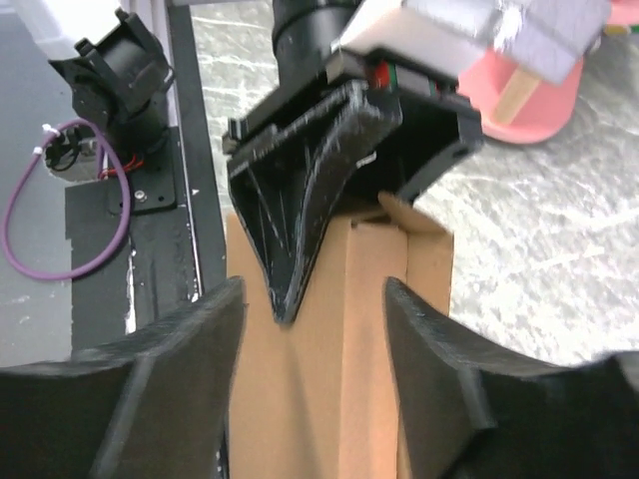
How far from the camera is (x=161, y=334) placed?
3.51 inches

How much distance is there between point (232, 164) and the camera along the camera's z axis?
19.4cm

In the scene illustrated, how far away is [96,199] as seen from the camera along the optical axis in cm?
42.6

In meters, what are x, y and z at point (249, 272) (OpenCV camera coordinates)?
(-0.046, 0.021, 0.232)

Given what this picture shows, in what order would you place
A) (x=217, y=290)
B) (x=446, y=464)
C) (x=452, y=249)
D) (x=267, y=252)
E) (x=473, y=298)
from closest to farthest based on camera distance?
(x=446, y=464)
(x=217, y=290)
(x=452, y=249)
(x=267, y=252)
(x=473, y=298)

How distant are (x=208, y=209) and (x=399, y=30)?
1.154ft

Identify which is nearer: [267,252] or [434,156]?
[434,156]

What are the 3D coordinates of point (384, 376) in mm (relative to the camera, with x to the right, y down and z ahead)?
(25, 61, 172)

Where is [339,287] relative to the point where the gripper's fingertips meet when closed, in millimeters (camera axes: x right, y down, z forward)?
(11, 3, 18)

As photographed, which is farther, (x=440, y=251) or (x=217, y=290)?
(x=440, y=251)

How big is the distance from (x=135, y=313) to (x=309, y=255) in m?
0.28

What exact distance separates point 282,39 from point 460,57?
0.08 meters

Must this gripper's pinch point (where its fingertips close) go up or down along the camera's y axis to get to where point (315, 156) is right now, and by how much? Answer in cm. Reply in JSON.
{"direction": "up", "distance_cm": 4.9}

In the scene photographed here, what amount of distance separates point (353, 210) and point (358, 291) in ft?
0.12

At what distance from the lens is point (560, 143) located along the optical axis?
534 millimetres

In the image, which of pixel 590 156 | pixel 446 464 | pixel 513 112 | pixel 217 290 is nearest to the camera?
pixel 446 464

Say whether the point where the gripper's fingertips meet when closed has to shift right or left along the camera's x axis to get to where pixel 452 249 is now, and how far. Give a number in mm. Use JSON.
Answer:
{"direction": "right", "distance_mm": 56}

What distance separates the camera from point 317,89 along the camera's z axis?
151 mm

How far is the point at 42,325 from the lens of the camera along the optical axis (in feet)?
1.20

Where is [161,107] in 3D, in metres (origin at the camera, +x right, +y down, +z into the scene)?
(-0.194, -0.153, 0.458)

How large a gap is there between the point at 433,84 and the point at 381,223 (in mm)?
60

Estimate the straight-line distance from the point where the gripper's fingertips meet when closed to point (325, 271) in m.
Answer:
0.03

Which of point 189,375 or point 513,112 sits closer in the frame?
point 189,375

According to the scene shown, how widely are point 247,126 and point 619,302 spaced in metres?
0.46

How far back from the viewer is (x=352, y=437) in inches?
6.63

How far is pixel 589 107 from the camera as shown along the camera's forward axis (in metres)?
0.57

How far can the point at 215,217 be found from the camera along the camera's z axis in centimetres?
43.7
